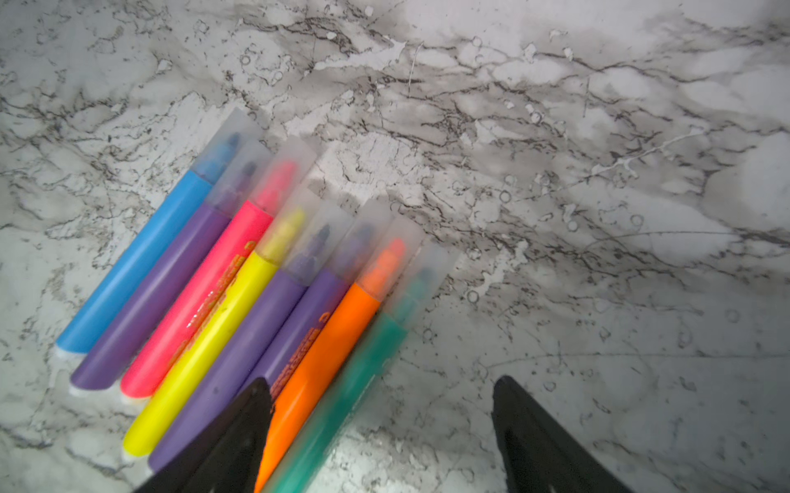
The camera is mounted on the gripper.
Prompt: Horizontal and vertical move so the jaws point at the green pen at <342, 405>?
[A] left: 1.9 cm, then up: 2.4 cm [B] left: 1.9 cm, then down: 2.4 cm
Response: [B]

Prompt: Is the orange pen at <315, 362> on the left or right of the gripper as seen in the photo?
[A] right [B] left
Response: [B]

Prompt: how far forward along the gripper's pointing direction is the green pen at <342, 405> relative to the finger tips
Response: 1.3 cm

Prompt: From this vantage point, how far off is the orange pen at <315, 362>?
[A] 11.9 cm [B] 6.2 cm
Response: [A]

